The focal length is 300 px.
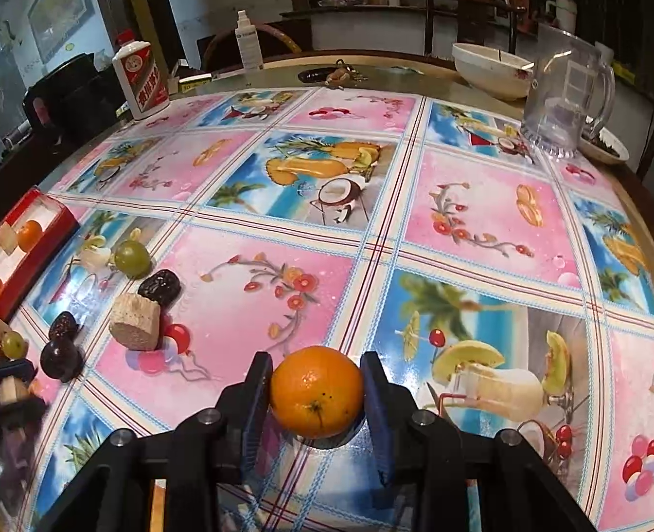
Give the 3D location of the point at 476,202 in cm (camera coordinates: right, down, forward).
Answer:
(11.0, -4.8, 19.8)

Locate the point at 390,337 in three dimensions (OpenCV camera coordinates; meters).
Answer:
(0.031, 0.034, 0.139)

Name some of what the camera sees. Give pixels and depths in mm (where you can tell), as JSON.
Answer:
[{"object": "bottle", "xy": [141, 79], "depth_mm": 372}, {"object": "round orange tangerine", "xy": [317, 392], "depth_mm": 92}, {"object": "glass mug", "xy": [564, 105]}, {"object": "bowl", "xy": [493, 70], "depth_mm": 368}]

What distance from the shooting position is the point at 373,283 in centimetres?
15.9

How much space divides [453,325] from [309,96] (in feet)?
1.149

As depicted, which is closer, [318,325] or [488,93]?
[318,325]

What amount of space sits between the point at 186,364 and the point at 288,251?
88 millimetres

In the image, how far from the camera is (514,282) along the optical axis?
152 millimetres

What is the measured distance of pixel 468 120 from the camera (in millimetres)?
295

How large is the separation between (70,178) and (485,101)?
0.639m

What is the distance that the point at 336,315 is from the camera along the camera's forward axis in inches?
5.84

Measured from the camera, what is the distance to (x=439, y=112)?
0.307m

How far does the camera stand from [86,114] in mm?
443

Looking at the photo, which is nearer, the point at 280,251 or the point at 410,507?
the point at 410,507

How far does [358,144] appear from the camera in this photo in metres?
0.256

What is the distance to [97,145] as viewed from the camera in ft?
1.300

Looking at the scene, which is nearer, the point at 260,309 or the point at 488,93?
the point at 260,309

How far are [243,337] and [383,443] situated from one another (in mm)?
95
